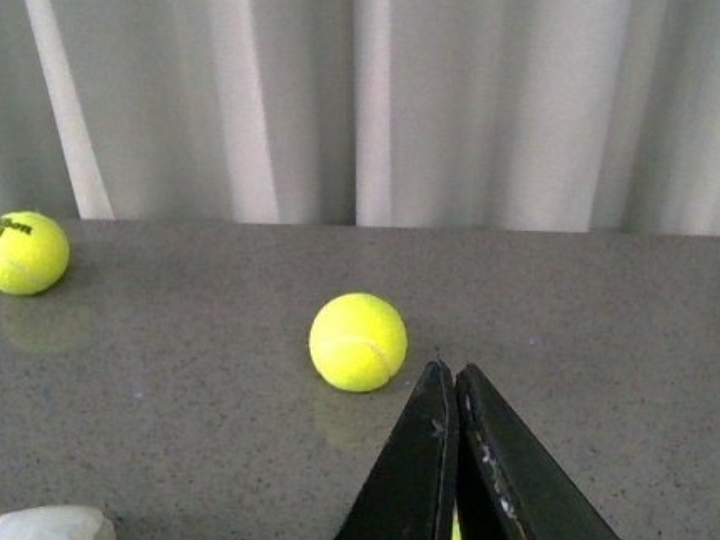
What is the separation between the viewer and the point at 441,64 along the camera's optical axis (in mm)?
578

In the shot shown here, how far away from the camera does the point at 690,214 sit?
2.146ft

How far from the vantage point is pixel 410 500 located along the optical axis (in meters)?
0.072

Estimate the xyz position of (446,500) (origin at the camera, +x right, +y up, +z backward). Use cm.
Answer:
(1.0, -2.7, -7.8)

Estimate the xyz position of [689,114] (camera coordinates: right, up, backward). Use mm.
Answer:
(312, 147, -609)

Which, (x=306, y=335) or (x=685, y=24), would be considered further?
(x=685, y=24)

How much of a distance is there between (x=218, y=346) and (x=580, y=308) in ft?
0.979

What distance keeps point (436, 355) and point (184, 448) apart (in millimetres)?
193

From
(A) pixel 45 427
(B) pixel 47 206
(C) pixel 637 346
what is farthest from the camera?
(B) pixel 47 206

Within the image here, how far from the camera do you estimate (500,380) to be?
1.602ft

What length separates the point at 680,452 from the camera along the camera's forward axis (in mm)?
432

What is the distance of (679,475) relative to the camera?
0.416 m

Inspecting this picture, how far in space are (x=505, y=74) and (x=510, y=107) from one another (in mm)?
32

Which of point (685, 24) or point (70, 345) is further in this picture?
point (685, 24)

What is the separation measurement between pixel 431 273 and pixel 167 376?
243 mm

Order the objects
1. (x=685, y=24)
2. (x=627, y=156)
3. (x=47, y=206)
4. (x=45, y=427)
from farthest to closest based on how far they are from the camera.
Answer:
(x=47, y=206), (x=627, y=156), (x=685, y=24), (x=45, y=427)

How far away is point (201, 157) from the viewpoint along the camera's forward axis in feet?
2.214

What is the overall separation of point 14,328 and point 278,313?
0.689 feet

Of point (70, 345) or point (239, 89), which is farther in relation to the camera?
point (239, 89)

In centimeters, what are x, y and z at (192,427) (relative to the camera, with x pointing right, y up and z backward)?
(-11.1, -10.4, -45.4)

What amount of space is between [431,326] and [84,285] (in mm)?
305

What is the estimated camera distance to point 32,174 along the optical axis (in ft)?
2.292

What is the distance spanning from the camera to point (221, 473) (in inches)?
16.66
